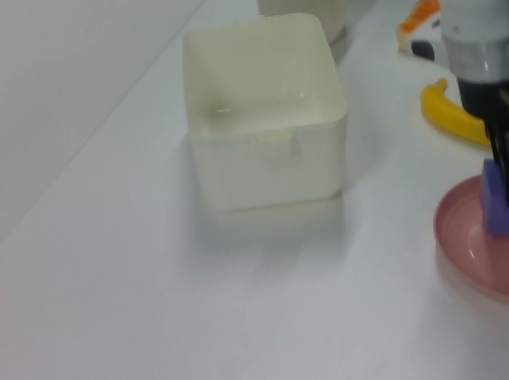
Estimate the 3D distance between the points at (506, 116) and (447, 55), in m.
0.084
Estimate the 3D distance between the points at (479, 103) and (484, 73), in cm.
4.5
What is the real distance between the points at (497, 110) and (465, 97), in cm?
3.5
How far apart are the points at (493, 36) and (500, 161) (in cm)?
16.4
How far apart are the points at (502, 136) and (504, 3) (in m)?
0.154
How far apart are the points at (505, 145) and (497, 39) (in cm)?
12.8
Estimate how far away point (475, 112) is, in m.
0.837
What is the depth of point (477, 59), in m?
0.783
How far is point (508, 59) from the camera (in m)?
0.780
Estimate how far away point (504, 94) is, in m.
0.813
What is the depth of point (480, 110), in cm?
82.9
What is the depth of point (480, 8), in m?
0.751
